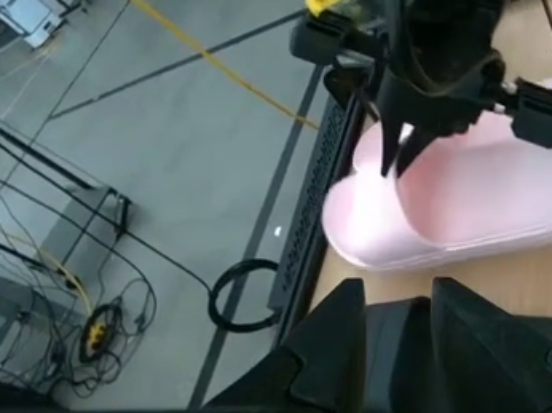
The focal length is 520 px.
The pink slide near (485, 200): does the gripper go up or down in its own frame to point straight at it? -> down
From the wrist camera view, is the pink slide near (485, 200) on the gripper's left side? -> nope
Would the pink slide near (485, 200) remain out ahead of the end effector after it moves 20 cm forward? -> yep
